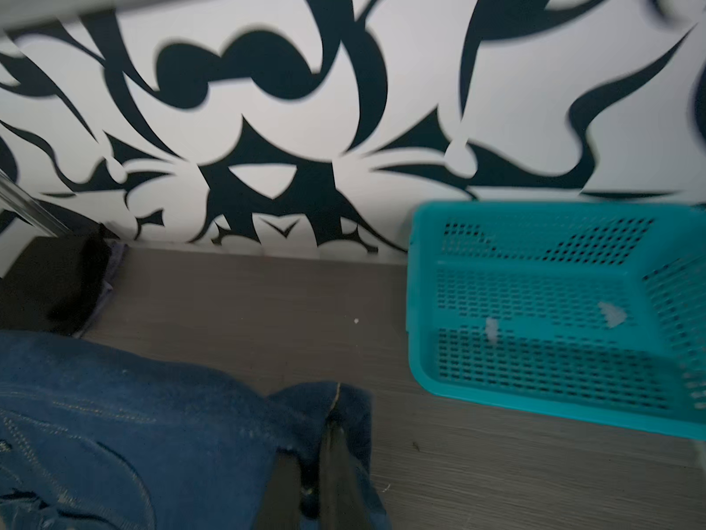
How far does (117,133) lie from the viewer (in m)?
0.444

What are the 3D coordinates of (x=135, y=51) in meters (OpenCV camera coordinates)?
(-0.271, -0.248, 0.342)

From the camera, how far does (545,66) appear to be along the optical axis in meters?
0.321

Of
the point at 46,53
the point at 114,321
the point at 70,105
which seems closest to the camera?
the point at 46,53

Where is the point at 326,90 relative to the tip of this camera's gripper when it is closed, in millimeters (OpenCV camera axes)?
(-24, -249, 266)

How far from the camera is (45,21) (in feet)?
1.051

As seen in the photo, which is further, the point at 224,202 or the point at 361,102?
the point at 224,202

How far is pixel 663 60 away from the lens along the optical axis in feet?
1.013

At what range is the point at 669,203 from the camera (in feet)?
1.375

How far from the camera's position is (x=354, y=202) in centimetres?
49.4

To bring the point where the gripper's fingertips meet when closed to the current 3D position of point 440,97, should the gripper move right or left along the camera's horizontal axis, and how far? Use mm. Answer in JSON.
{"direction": "right", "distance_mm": 108}

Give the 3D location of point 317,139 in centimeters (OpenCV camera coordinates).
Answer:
(-5.2, -16.4, 41.5)

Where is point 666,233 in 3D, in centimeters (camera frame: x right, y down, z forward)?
(40.4, -3.8, 43.5)

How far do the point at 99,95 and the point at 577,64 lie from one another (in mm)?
592

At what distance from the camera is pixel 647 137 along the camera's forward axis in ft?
1.196

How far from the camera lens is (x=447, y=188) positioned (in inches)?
17.78

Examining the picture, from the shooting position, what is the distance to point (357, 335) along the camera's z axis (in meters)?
0.488

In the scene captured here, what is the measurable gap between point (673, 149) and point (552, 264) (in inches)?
7.13

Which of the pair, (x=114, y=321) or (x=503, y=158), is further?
(x=114, y=321)

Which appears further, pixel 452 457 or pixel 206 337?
pixel 206 337

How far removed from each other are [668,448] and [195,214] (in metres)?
0.764

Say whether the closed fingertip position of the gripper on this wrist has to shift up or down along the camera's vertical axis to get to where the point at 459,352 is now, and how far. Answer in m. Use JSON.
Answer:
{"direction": "down", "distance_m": 0.068}

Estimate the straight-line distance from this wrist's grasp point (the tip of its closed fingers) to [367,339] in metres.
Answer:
0.394

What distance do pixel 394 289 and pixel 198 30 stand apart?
0.431 m

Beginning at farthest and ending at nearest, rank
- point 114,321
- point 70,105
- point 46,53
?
point 114,321 > point 70,105 > point 46,53

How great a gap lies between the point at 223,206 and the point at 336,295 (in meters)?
0.268

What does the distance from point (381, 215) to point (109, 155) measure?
1.596ft
